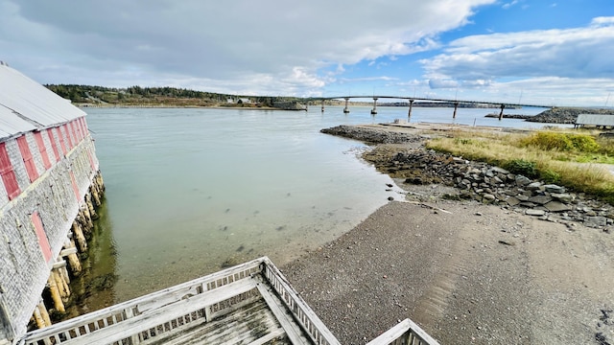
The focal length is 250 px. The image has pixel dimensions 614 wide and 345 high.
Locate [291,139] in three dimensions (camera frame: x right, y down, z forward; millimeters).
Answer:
(-2109, -4409, 33531)

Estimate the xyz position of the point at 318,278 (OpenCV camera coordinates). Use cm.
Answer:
(30, 268, 636)

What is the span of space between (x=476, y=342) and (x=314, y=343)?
10.4 feet

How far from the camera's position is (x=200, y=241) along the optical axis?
28.5 ft

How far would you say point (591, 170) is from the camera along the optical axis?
11133mm

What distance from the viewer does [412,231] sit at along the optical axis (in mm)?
8641

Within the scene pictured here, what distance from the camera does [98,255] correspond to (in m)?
7.89

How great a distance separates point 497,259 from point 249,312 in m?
6.74

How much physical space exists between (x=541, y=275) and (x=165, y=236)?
11209mm

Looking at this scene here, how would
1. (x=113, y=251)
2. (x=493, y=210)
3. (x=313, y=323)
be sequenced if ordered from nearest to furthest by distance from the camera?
(x=313, y=323), (x=113, y=251), (x=493, y=210)

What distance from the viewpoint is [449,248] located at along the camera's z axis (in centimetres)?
744

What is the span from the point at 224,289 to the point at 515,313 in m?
5.67

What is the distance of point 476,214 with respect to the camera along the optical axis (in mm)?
9938

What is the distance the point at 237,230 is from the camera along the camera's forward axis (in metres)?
9.43

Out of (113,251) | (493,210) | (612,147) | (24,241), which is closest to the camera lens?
(24,241)

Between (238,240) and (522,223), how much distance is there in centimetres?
1004

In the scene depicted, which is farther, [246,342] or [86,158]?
[86,158]

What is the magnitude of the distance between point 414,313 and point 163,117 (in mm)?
70401

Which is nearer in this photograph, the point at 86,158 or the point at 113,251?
the point at 113,251

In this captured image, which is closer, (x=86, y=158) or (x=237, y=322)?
(x=237, y=322)

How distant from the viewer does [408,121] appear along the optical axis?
59.3 m

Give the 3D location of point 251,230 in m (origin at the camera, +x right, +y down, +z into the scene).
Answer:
(-2.07, 2.17, 9.43)

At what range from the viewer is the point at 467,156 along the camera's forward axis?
16.8 metres
